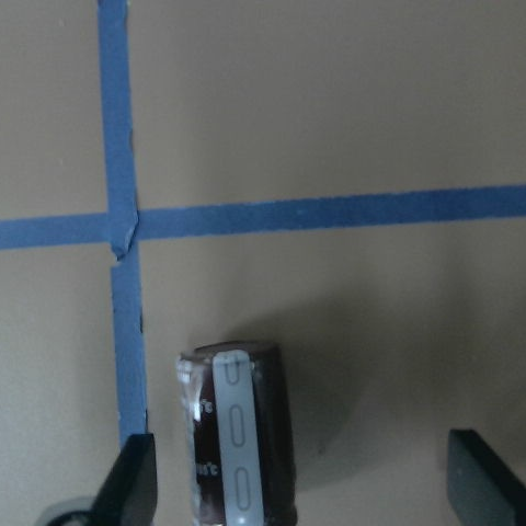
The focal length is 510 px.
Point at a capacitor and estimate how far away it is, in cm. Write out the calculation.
Location: (235, 386)
Edge pixels: (187, 441), (290, 430)
Span in the image = √((290 - 187)² + (441 - 430)²) = 104 px
Real span ≈ 2.9 cm
Distance from the camera = focal length · real span / span in the image = 510 · 2.9 / 104 = 14.2 cm
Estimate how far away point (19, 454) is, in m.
0.170
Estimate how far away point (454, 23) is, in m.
0.154
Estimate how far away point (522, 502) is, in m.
0.111
